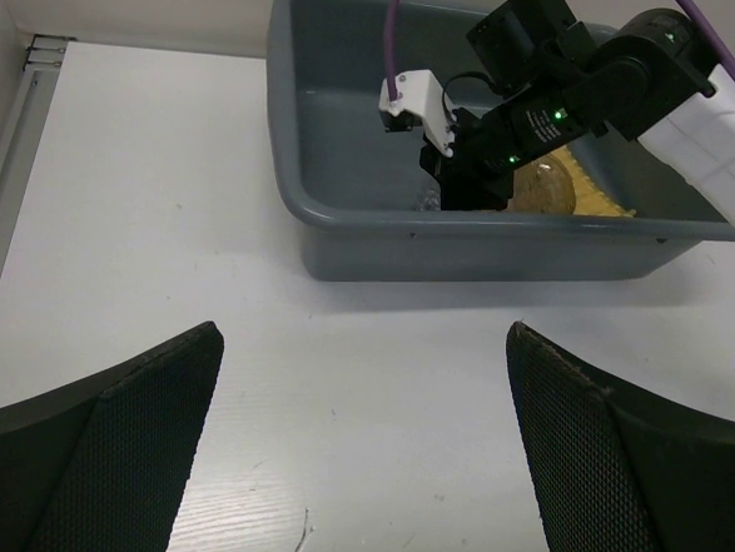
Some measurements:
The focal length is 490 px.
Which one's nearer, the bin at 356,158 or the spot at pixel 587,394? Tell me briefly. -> The nearer one is the spot at pixel 587,394.
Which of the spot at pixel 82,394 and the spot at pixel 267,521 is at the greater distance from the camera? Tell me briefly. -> The spot at pixel 267,521 is further.
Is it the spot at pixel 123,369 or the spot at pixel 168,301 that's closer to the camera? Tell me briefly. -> Going with the spot at pixel 123,369.
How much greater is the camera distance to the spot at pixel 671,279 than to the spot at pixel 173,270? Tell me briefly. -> It's 0.14 meters deeper.
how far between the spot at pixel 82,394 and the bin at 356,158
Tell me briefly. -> 0.57 meters or so.
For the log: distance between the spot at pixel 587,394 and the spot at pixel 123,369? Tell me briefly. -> Best guess: 0.09 meters.
